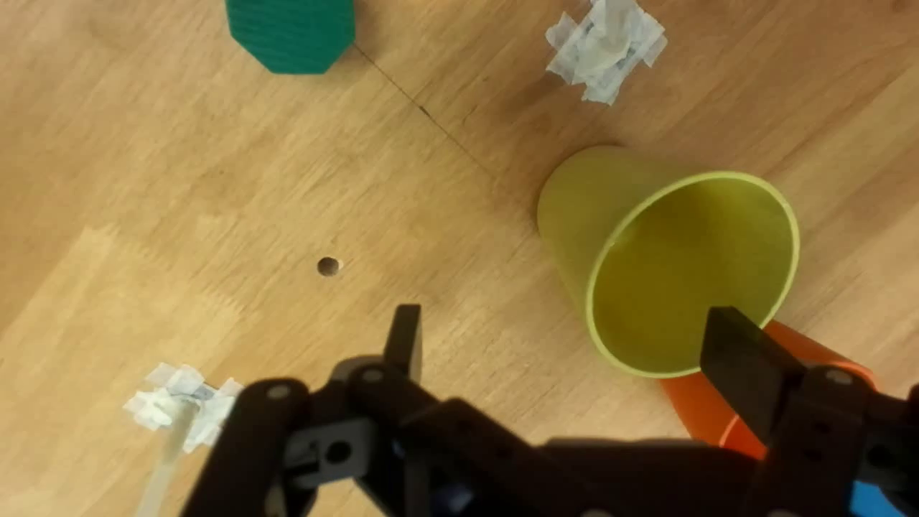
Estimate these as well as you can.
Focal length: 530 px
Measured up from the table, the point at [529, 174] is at 0.0 centimetres.
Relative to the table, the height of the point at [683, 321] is 6.6 centimetres.
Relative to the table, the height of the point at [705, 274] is 5.7 centimetres.
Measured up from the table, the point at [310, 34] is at 3.7 centimetres.
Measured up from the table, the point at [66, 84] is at 0.0 centimetres.
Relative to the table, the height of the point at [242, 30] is 3.9 centimetres.
